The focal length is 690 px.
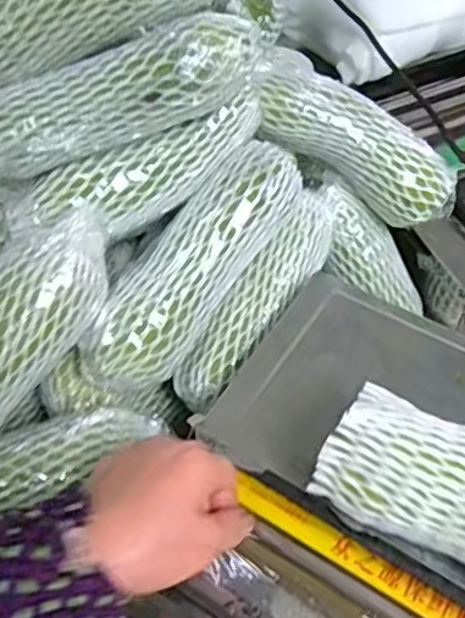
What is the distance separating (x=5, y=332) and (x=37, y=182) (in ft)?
0.407

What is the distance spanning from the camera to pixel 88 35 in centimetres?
48.4

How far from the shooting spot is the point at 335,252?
62.9 cm

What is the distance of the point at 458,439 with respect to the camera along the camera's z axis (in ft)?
1.277

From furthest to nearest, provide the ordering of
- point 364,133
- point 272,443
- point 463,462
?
point 364,133 → point 272,443 → point 463,462

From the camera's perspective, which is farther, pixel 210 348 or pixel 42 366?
pixel 210 348

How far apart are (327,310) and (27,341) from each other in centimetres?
22.4

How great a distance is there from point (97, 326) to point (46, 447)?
91 mm

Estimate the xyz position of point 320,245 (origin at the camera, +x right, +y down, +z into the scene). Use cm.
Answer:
(7.6, -5.5, 59.5)

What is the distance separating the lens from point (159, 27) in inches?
19.12

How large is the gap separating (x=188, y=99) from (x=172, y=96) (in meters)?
0.012

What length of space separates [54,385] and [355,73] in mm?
418

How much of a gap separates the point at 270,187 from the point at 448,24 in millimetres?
339

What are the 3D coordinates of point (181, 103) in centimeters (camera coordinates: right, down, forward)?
(-3.7, -14.9, 49.2)

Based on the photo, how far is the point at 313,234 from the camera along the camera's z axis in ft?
1.943

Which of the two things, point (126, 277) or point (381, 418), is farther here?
point (126, 277)

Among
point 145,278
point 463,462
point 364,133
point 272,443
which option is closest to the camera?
point 463,462

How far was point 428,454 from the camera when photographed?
381 millimetres

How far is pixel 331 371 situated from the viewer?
50.3 cm

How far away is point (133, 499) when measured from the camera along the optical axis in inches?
13.78

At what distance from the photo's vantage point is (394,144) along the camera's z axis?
0.596 metres

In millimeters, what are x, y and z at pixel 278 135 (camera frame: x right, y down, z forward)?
(40, -151, 595)

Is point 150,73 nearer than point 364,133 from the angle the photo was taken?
Yes
